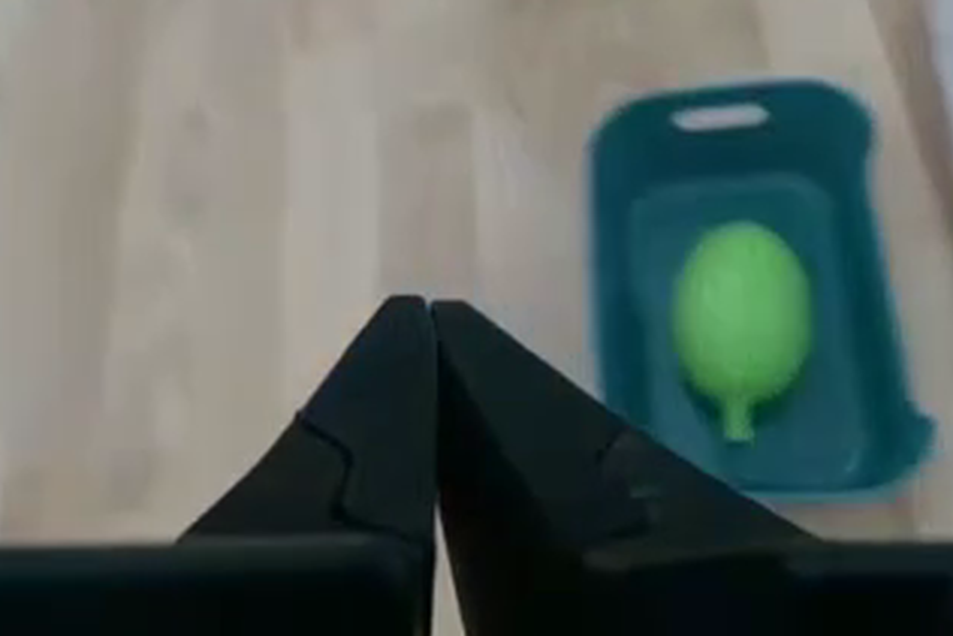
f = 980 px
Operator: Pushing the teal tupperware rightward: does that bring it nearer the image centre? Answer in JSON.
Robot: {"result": "no"}
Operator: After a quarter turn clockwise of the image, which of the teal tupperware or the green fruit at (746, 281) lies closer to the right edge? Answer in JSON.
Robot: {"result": "the teal tupperware"}
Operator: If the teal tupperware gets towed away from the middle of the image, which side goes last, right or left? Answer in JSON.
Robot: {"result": "left"}
